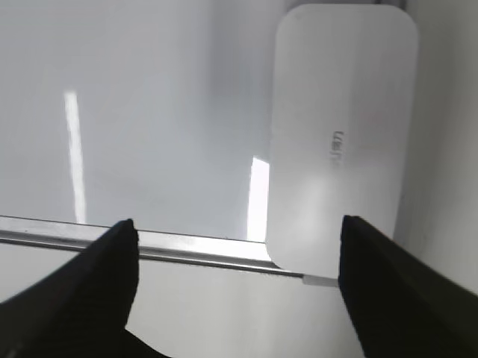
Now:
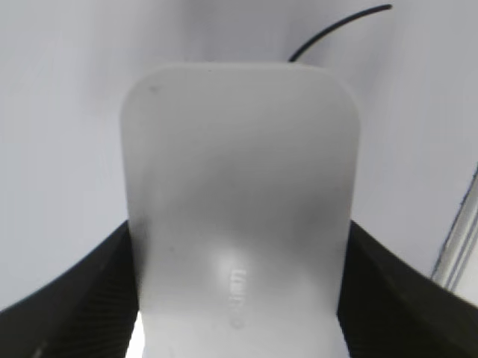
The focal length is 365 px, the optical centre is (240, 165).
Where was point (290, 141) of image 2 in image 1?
out of view
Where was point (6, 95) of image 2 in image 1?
out of view
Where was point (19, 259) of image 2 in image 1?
out of view
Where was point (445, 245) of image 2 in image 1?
out of view
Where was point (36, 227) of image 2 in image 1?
out of view
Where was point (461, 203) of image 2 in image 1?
out of view
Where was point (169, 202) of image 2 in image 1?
out of view
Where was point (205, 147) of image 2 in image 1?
out of view
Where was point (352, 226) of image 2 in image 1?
on the gripper
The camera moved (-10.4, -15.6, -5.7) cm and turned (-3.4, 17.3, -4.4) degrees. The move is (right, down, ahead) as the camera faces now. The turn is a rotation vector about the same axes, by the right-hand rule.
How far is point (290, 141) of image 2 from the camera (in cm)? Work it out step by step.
Same point in image 1: out of view, so can't triangulate
Depth by eye ~ 10.5 cm
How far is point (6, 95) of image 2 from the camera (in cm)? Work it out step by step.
Same point in image 1: out of view, so can't triangulate
Depth by eye ~ 19.6 cm
